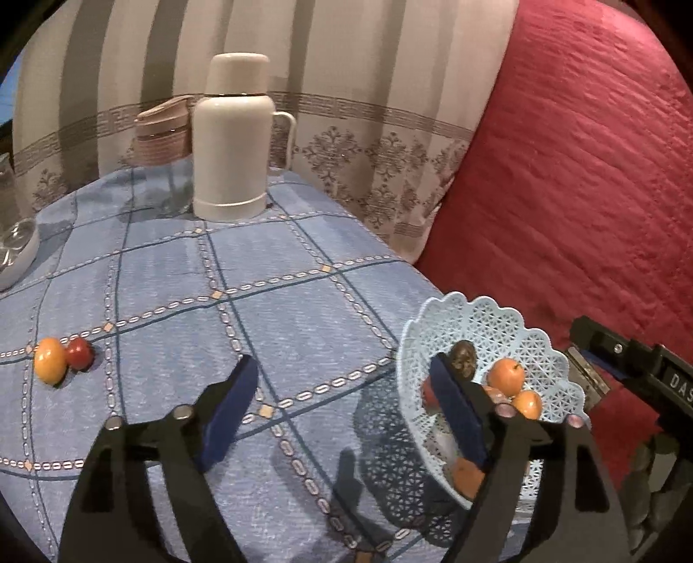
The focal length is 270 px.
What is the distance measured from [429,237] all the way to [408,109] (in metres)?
0.585

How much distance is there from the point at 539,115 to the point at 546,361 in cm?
95.4

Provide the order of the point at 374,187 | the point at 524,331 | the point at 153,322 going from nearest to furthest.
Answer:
the point at 153,322 < the point at 524,331 < the point at 374,187

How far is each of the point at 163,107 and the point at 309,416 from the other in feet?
1.280

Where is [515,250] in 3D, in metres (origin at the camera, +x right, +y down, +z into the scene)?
(0.608, -0.123, 0.803)

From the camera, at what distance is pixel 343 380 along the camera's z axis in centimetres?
20.9

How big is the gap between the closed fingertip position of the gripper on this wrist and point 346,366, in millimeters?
95

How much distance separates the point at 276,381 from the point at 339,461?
0.079 meters

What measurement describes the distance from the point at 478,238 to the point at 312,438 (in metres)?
0.967

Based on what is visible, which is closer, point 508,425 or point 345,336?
point 508,425

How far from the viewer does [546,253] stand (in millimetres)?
707

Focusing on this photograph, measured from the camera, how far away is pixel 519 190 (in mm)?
761

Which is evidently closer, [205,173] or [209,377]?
[209,377]

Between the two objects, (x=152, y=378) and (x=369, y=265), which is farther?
(x=369, y=265)

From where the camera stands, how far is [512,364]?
0.209 meters

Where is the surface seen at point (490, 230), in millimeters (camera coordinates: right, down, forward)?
(544, -205, 875)

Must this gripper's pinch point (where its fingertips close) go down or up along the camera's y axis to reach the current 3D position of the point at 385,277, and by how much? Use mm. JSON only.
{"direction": "up", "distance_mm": 44}

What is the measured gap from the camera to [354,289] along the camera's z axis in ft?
0.960

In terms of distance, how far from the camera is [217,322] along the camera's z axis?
0.731 feet

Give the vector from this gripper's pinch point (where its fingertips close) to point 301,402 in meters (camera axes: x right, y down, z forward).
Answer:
(-0.032, 0.053, 0.055)

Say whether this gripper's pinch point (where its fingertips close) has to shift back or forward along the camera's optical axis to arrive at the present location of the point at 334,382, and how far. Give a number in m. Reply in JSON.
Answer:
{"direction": "forward", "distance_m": 0.075}

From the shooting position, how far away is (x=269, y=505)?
0.122 meters

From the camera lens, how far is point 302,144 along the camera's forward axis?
56.4 cm

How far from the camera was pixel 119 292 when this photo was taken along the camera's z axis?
0.211m

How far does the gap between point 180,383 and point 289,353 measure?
0.320ft

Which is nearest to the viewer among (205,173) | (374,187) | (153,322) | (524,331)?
(153,322)

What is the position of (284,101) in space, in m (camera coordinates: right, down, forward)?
(-0.138, -0.424, 0.499)
